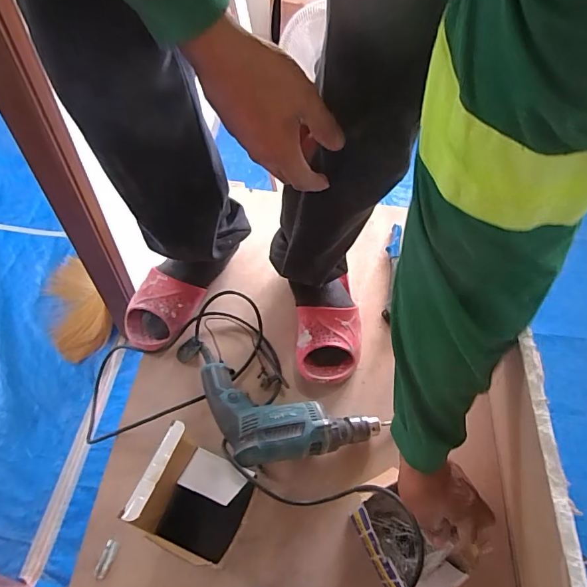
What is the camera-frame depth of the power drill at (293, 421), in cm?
64.2
